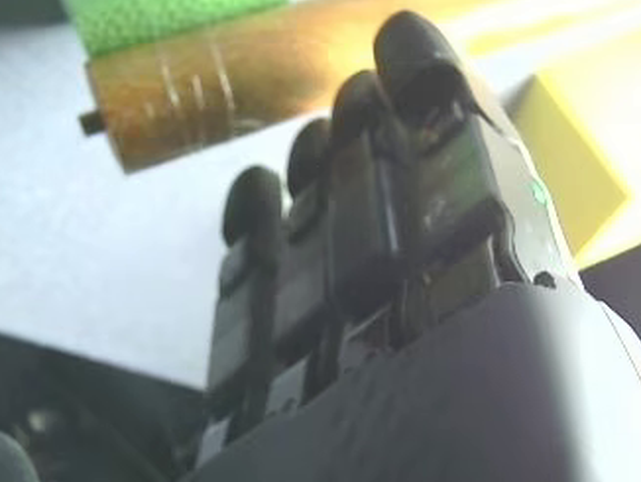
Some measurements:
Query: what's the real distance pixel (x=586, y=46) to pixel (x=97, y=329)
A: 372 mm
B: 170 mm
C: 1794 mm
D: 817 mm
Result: A
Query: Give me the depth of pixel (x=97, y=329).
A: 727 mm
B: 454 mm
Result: B
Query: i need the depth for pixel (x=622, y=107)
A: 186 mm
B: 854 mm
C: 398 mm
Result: C
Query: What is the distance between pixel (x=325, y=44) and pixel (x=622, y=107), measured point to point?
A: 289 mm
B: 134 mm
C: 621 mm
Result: A
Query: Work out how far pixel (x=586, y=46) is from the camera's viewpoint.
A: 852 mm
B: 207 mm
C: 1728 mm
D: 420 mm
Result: D
